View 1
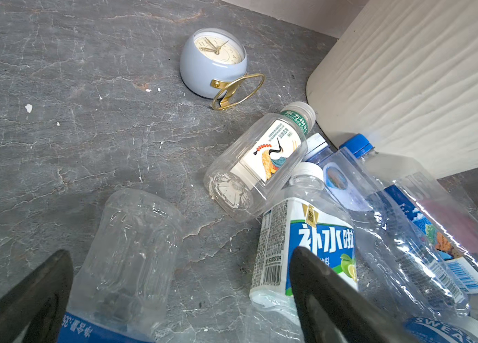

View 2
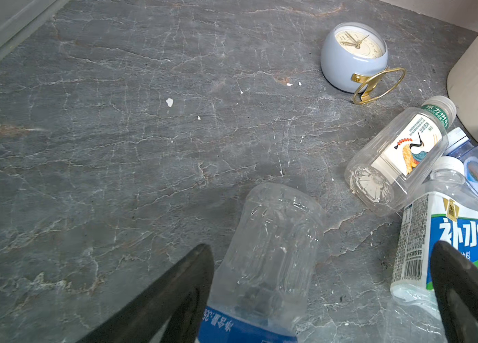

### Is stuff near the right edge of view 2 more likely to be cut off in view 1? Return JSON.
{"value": "no"}

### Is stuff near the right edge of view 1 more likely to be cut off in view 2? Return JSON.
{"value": "yes"}

